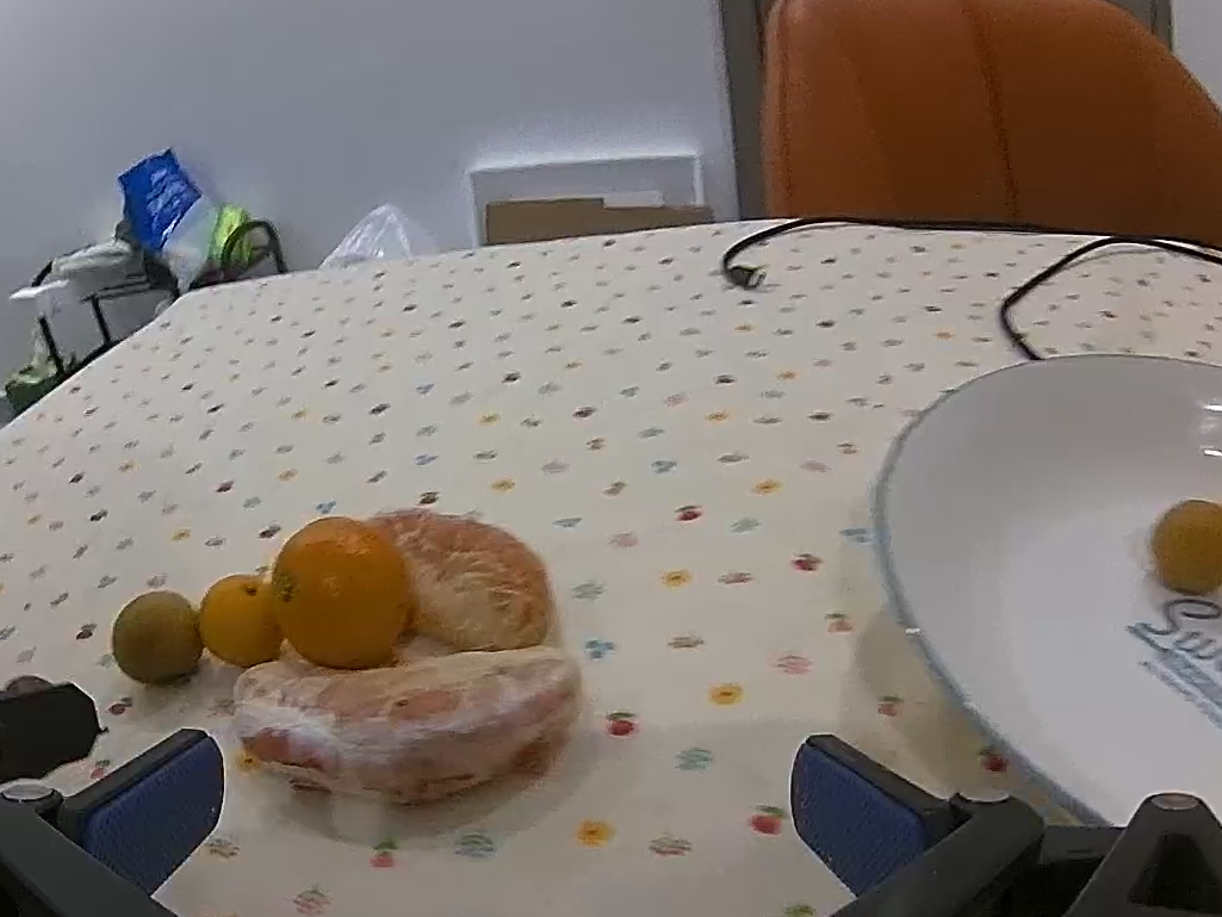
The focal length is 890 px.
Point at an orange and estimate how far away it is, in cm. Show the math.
Pixel: (341, 581)
Opposite edges: (272, 593), (411, 593)
Apparent span = 411 - 272 = 139 px
Actual span ≈ 3.7 cm
Depth = focal length × actual span / apparent span = 890 × 3.7 / 139 = 23.7 cm
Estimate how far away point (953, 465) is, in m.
0.22
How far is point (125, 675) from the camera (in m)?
0.24
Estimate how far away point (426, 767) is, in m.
0.19
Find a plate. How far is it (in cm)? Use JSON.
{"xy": [1023, 495], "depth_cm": 22.1}
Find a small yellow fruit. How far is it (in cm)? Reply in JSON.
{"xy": [1195, 543], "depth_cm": 18.4}
